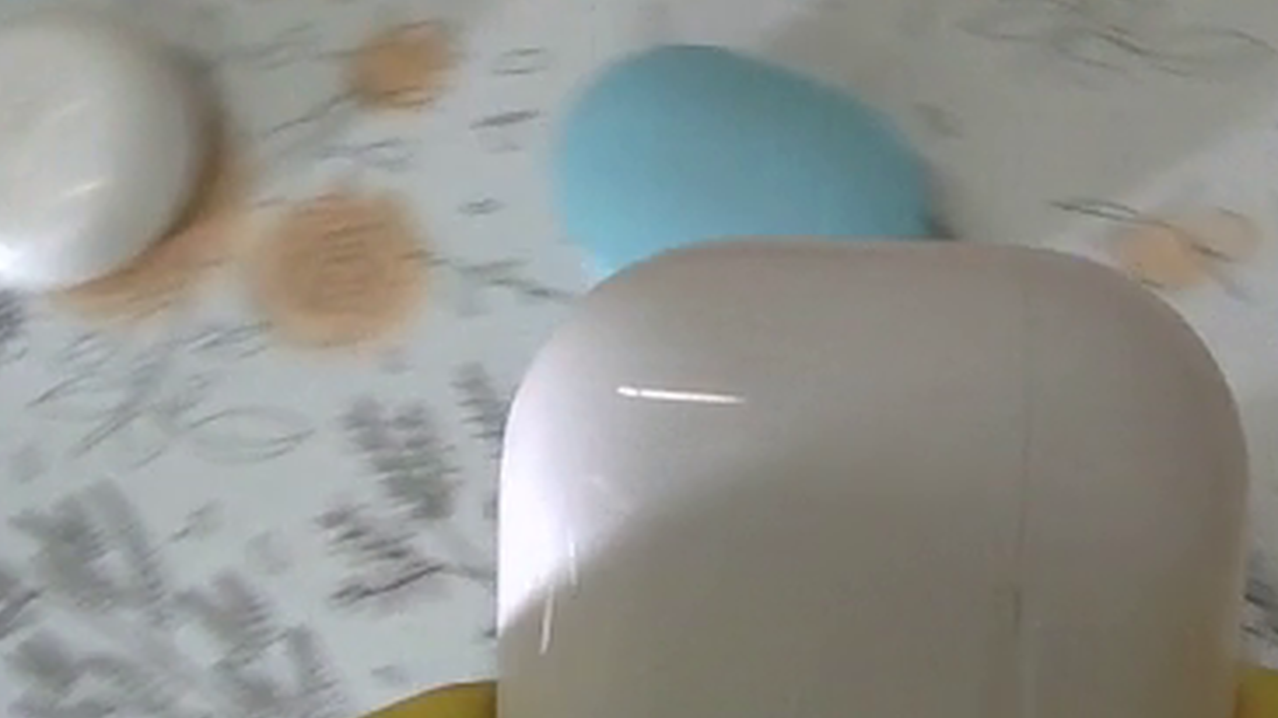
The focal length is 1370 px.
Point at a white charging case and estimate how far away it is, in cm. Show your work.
Pixel: (877, 523)
Edges: (502, 660), (1234, 660)
Size in the image = 1234 - 502 = 732 px
Physical size ≈ 4.2 cm
Distance from the camera = focal length × physical size / size in the image = 1370 × 4.2 / 732 = 7.9 cm
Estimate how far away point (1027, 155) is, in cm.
22.9
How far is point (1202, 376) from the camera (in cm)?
7.7
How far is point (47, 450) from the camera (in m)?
0.232
